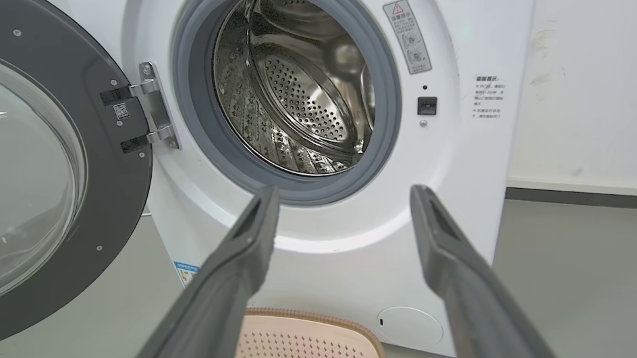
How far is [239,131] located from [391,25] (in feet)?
1.149

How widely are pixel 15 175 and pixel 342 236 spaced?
43.9 cm

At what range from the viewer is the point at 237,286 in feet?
0.264

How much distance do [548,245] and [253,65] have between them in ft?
2.935

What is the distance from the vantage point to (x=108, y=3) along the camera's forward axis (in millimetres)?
465

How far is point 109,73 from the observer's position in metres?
0.471

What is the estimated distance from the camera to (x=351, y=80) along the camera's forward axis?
0.806m

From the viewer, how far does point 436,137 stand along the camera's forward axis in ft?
1.337

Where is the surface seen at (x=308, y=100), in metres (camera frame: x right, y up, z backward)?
(-0.027, 0.202, -0.865)

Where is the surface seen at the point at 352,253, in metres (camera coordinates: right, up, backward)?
(0.053, -0.119, -0.530)

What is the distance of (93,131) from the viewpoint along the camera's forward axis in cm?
46.8

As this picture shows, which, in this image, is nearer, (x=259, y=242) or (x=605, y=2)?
(x=259, y=242)

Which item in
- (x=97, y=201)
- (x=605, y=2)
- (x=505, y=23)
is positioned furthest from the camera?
(x=605, y=2)

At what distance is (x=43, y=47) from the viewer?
0.409 meters

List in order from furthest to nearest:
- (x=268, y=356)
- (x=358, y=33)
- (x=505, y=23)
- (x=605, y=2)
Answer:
1. (x=605, y=2)
2. (x=268, y=356)
3. (x=358, y=33)
4. (x=505, y=23)

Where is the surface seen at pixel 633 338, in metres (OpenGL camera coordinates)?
(0.596, -0.303, -0.578)

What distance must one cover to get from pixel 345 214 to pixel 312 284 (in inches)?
6.59

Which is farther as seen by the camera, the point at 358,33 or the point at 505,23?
the point at 358,33

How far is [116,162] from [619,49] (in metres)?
1.074

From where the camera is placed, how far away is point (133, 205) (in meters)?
0.535

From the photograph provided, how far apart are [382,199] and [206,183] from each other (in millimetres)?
311

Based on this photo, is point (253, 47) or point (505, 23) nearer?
point (505, 23)

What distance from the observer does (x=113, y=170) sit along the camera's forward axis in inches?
19.63
